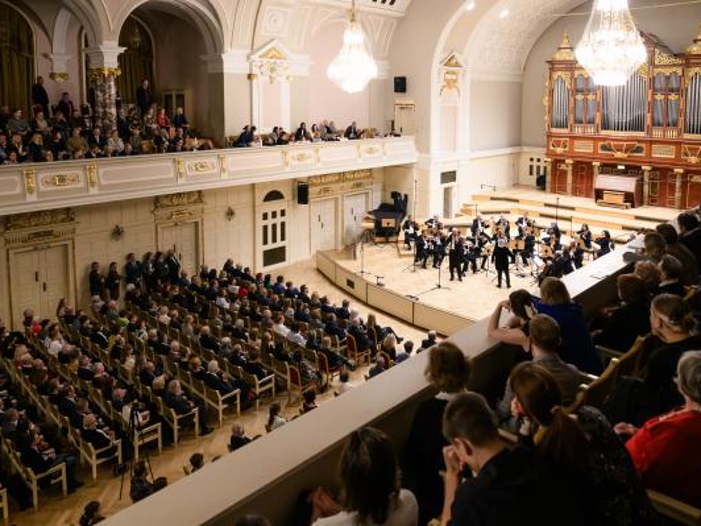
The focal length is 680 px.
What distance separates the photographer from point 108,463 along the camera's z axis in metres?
9.82

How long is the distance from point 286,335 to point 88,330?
3.66 meters

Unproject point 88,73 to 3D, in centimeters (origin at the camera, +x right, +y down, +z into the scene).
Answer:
(-682, -495, 1788)

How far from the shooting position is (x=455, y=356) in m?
3.34

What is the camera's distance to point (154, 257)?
663 inches

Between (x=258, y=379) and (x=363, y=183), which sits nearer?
(x=258, y=379)

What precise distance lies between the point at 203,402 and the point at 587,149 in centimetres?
1787

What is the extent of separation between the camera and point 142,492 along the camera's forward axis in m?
6.77

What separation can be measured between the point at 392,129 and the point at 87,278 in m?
11.7

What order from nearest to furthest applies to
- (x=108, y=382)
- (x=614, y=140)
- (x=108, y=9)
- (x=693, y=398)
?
1. (x=693, y=398)
2. (x=108, y=382)
3. (x=108, y=9)
4. (x=614, y=140)

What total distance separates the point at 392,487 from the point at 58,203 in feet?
42.7

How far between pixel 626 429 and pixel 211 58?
658 inches

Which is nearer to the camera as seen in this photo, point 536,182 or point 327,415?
point 327,415

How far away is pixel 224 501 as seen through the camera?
8.71 feet

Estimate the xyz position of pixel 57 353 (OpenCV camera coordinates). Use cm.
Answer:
(-497, 154, 1162)

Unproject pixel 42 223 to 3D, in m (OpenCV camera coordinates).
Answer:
(-6.67, -0.86, 14.87)

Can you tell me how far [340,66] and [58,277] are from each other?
7.90 meters

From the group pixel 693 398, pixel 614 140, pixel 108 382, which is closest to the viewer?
pixel 693 398

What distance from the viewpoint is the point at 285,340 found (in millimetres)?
12583

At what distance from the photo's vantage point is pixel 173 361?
11451 mm

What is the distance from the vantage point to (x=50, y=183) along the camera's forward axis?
1369cm

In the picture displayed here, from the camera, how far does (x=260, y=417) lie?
36.4ft

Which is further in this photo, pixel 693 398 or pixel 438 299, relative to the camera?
pixel 438 299
